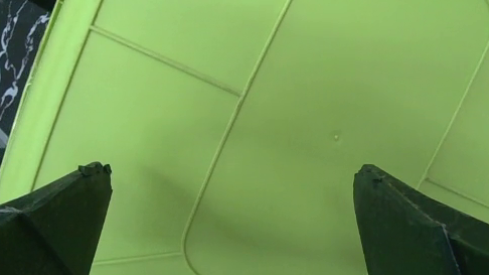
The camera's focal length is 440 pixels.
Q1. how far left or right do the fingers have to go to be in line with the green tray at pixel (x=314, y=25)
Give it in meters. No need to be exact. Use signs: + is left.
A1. -0.03

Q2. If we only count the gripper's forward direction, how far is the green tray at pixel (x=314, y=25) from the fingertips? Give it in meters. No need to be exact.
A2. 0.06

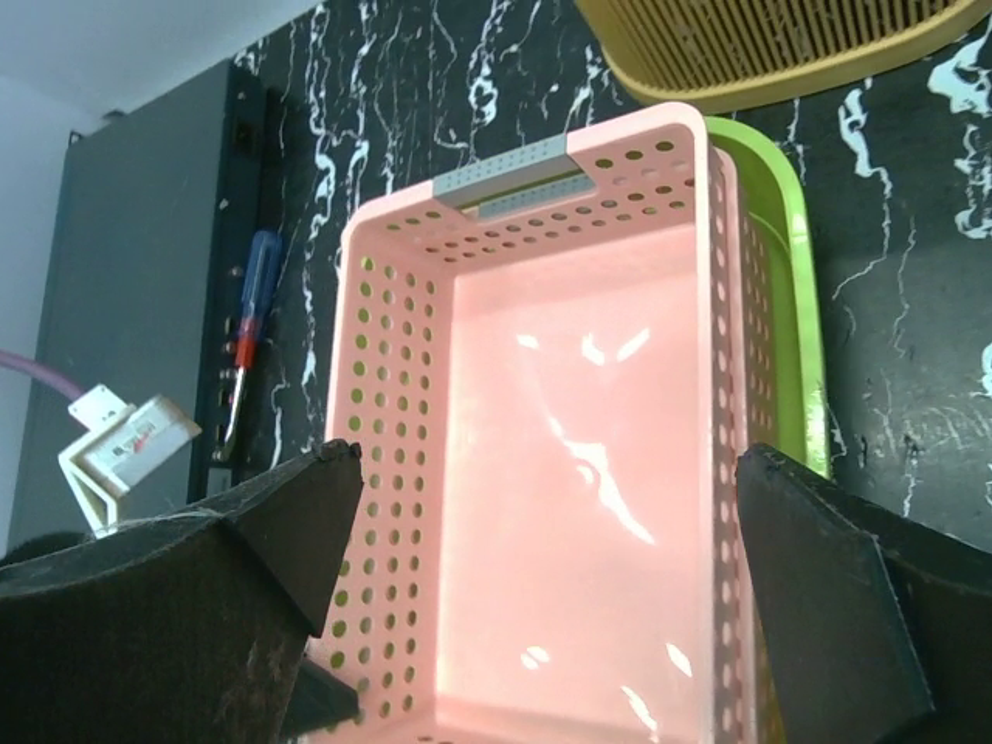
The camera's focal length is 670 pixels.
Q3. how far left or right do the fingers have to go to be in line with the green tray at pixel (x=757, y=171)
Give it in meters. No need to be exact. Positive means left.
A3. -0.09

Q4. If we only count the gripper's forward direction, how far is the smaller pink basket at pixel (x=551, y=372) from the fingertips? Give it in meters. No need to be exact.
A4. 0.17

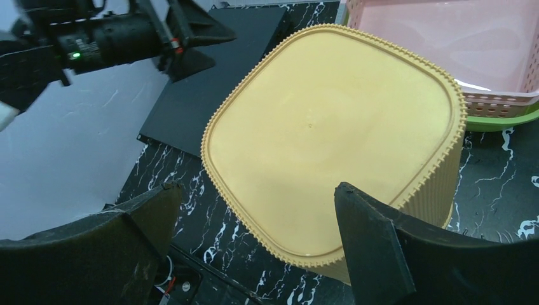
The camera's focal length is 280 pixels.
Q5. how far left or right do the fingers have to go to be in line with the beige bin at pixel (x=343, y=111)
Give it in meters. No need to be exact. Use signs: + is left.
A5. -0.07

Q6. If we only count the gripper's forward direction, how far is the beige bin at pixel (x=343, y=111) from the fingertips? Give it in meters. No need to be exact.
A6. 0.10

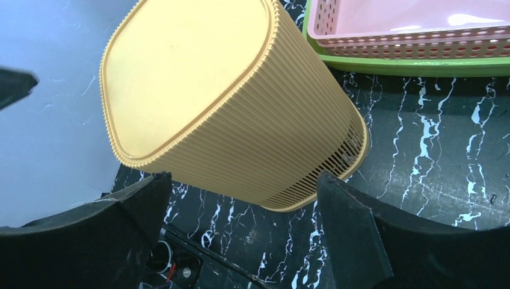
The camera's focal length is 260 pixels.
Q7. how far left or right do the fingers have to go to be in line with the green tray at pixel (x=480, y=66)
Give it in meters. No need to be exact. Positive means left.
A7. -0.28

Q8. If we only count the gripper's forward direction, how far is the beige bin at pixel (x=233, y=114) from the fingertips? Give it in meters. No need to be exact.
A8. 0.07

